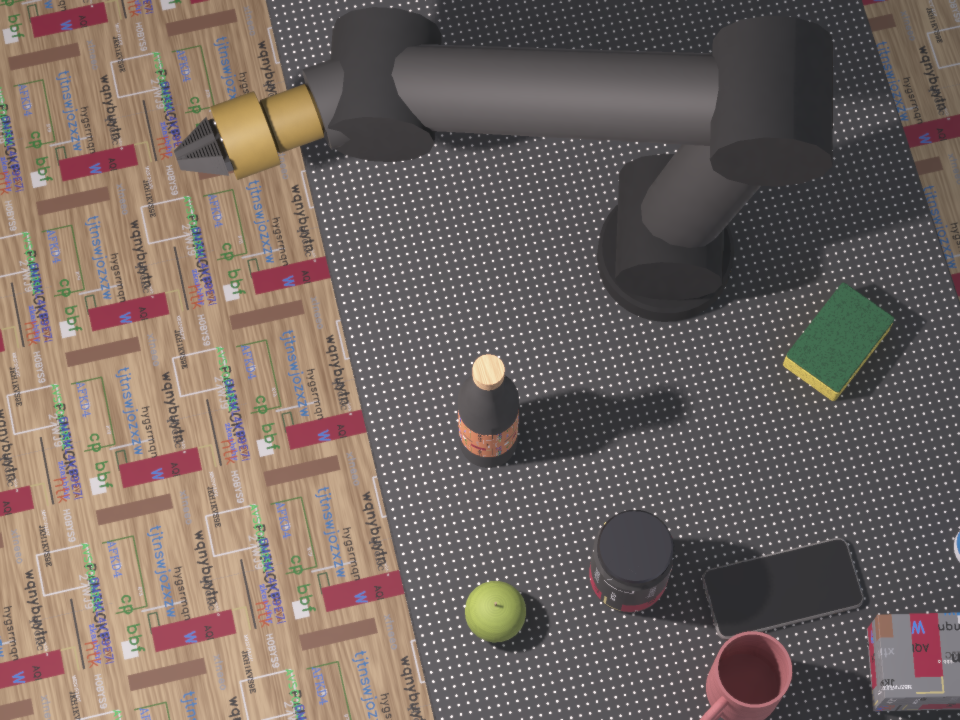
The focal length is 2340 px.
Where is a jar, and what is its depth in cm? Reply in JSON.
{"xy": [631, 561], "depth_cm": 224.7}
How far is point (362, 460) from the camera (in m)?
3.104
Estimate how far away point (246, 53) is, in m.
3.294
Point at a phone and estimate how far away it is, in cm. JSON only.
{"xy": [783, 588], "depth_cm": 235.6}
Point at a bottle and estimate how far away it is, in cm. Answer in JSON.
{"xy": [488, 414], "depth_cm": 225.7}
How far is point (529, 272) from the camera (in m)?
2.474
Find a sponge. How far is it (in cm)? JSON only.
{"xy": [838, 341], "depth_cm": 241.1}
